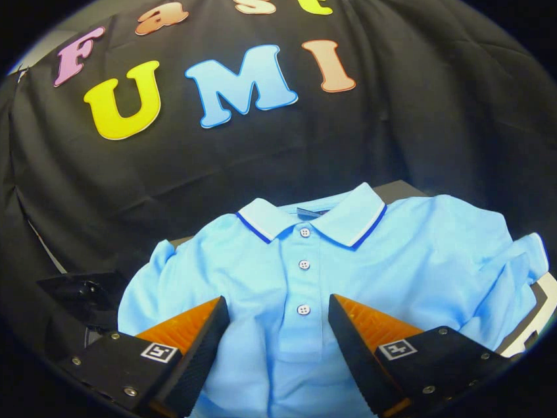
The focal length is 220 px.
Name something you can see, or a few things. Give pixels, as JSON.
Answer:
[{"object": "light blue polo shirt", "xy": [329, 274]}]

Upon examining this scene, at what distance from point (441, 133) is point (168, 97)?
99.4 cm

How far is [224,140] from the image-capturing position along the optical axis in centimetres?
69.8

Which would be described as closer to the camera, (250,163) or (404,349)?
(404,349)

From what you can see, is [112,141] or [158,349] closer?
[158,349]

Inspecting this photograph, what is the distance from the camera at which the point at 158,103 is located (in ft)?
1.929

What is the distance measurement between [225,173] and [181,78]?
0.448 m

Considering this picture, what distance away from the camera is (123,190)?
645mm

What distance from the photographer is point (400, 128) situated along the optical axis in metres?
0.700

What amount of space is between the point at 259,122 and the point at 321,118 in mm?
226

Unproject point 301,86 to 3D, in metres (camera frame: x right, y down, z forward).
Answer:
(0.080, -0.500, 0.649)

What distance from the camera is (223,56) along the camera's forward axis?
0.556m

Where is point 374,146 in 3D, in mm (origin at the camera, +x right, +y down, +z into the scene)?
(398, -299, 799)

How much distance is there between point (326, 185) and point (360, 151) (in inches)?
8.54

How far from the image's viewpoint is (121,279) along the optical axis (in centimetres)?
68.8

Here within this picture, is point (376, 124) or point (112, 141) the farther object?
point (376, 124)

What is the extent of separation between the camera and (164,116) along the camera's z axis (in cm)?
61.7

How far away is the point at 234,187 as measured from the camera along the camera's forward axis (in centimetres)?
76.6
